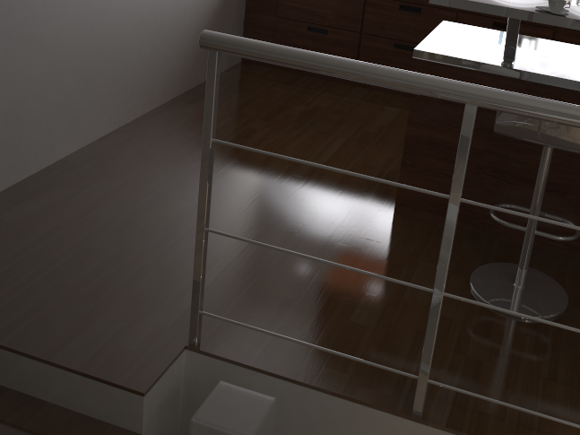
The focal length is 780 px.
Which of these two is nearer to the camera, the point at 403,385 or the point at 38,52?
the point at 403,385

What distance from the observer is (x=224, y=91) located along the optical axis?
195 inches

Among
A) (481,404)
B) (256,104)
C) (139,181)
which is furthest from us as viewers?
(256,104)

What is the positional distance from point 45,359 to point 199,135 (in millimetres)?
1903

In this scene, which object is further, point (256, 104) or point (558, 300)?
point (256, 104)

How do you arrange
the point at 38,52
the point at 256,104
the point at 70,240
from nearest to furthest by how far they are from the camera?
1. the point at 70,240
2. the point at 38,52
3. the point at 256,104

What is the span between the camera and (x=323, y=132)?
4.47 metres

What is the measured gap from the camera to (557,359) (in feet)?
9.11

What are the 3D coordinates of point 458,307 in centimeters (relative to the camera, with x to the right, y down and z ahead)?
(64, 33, 301)

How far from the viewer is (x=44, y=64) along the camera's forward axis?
139 inches

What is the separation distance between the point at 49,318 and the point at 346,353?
988 millimetres

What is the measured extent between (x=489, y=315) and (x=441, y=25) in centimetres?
150

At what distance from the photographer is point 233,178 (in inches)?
151

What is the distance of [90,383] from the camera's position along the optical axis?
100 inches

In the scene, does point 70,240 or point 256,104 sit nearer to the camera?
point 70,240

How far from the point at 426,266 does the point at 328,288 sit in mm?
459

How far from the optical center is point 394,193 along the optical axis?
3.84 metres

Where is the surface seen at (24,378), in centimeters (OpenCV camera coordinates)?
(-82, 48, 265)

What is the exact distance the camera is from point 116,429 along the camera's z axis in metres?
2.57

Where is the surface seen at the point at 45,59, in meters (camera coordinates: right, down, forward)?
(-1.09, -0.70, 3.51)

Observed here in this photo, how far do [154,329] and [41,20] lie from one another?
4.98ft

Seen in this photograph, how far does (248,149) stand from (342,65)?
41cm

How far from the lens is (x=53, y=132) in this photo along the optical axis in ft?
12.2
